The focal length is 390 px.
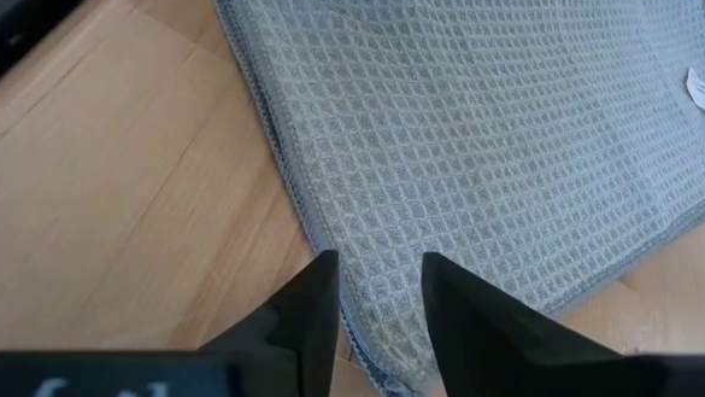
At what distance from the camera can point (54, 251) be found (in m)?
0.10

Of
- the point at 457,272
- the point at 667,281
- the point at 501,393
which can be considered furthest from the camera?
the point at 667,281

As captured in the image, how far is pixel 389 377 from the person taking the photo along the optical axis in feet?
0.40

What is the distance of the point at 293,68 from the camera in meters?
0.14

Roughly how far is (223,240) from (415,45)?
11.6cm

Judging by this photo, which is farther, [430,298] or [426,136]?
[426,136]

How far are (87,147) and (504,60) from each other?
0.18 metres

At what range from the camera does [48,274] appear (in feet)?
0.31

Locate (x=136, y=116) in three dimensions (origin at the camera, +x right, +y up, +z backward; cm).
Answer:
(-6.4, 2.4, -11.6)

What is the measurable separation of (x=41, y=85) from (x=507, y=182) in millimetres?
169

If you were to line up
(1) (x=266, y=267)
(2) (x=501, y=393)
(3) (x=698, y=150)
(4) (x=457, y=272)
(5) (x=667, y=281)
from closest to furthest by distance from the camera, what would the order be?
1. (2) (x=501, y=393)
2. (4) (x=457, y=272)
3. (1) (x=266, y=267)
4. (5) (x=667, y=281)
5. (3) (x=698, y=150)

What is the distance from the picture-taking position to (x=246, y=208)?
122mm

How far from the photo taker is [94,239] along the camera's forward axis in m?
0.10

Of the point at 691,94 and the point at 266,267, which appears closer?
the point at 266,267

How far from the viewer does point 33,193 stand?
99 mm

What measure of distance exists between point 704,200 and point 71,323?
1.086ft

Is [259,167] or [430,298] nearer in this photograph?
[430,298]

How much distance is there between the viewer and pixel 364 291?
12.6 centimetres

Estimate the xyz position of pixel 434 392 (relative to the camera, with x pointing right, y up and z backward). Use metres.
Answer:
(0.027, -0.063, -0.127)

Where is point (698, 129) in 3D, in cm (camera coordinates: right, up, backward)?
(24.3, 4.8, -27.2)

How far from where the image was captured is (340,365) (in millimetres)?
118

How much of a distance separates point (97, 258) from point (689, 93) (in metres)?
0.38

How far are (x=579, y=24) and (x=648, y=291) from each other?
0.16m
